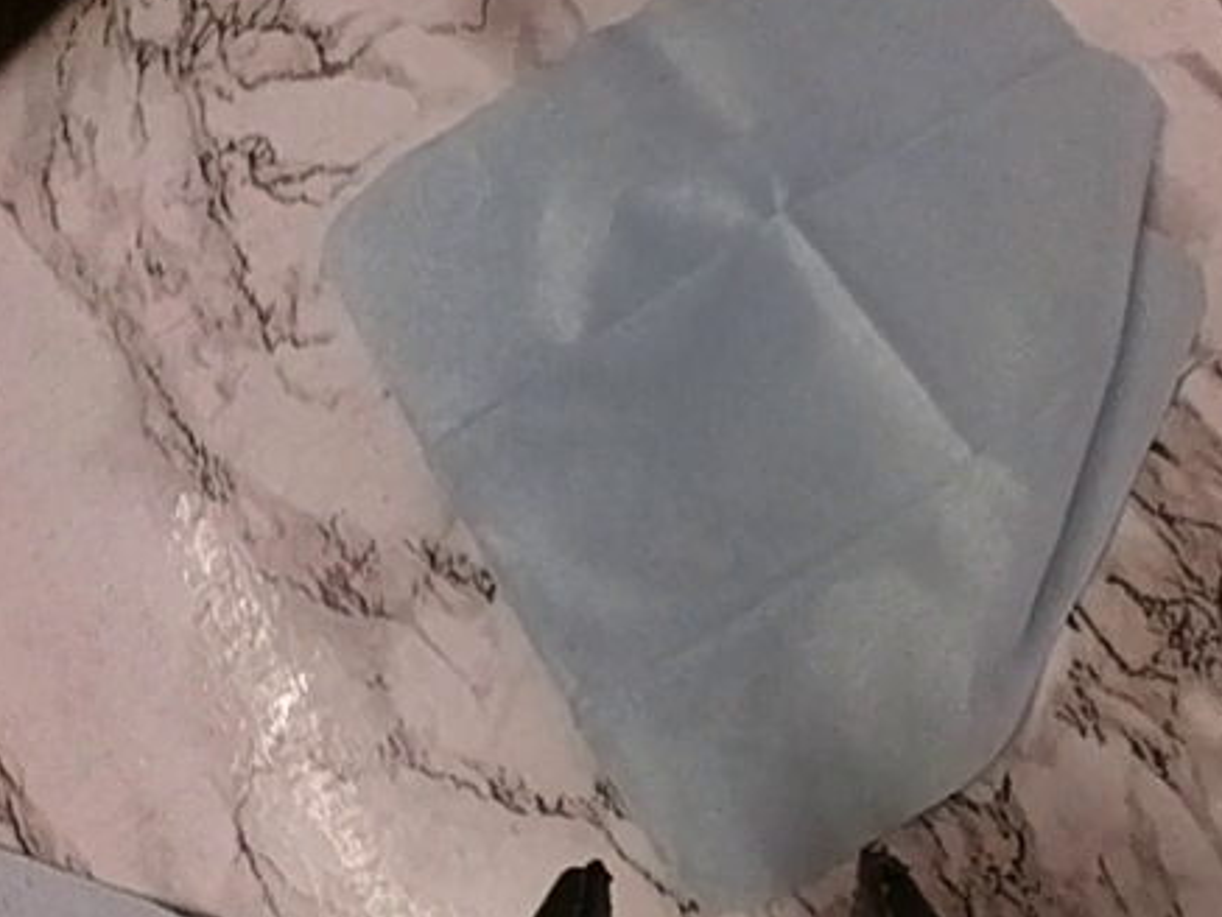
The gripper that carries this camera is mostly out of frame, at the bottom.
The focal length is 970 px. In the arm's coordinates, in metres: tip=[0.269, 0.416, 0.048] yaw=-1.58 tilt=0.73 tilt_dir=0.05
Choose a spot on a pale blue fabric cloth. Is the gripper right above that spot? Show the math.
Pale blue fabric cloth: at (778, 345)
Spot straight below the gripper: (744, 852)
Gap right in the picture ≈ 0.006 m
Gap up in the picture ≈ 0.076 m
Picture right, in the arm's axes = (cos(yaw), sin(yaw)) = (cos(-1.58), sin(-1.58)) = (-0.009, -1.000)
Picture up, in the arm's axes = (-sin(yaw), cos(yaw)) = (1.000, -0.009)
Move = gap right × picture right + gap up × picture up = 0.006 × (-0.009, -1.000) + 0.076 × (1.000, -0.009) = (0.076, -0.007) m
Goal = tip + move = (0.269, 0.416) + (0.076, -0.007) = (0.345, 0.409) m
Distance to move = √(0.076² + (-0.007)²) = 0.076 m
Lined up (within 0.02 m)? 0.076 ≥ 0.02, so no
